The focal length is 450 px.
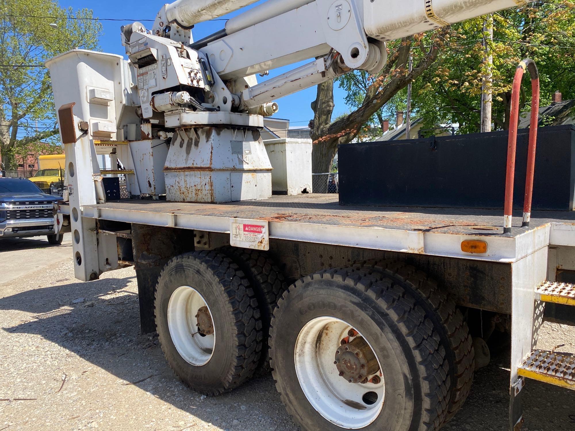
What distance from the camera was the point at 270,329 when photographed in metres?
3.02

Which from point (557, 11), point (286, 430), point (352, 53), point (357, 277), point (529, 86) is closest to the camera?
point (357, 277)

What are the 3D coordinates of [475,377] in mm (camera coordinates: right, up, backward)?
(1564, -1348, -3754)

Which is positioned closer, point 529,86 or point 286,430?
point 286,430

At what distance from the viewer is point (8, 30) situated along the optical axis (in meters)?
30.6

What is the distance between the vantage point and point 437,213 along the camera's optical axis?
9.77 feet

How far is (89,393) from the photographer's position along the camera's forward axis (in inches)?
145

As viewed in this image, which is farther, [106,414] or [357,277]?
[106,414]

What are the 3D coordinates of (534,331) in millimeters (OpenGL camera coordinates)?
(1231, -579, -2242)

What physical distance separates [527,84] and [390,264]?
21672mm

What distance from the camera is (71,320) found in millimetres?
5664

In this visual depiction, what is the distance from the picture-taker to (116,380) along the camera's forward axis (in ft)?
12.9

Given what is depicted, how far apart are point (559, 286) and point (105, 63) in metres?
5.70

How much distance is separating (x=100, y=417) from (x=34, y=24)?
34705 millimetres

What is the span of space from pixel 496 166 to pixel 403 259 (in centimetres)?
91

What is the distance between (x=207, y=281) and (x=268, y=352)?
0.73 m

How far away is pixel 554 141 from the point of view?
2744 mm

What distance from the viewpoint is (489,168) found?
9.93ft

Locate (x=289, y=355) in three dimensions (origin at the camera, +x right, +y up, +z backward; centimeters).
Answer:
(2, -89, -286)

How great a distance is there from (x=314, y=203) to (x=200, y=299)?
139 cm

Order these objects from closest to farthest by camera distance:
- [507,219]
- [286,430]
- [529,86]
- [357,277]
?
1. [507,219]
2. [357,277]
3. [286,430]
4. [529,86]

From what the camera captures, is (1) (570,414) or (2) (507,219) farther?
(1) (570,414)

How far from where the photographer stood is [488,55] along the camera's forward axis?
1135 cm
